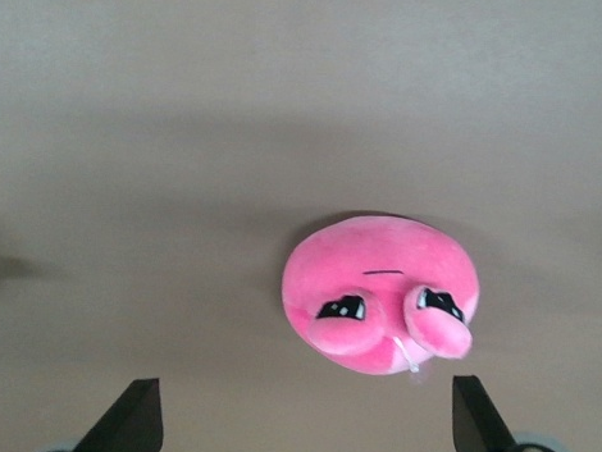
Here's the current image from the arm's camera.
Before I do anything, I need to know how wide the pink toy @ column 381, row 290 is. 18.8cm
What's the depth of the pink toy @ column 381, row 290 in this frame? 42.0cm
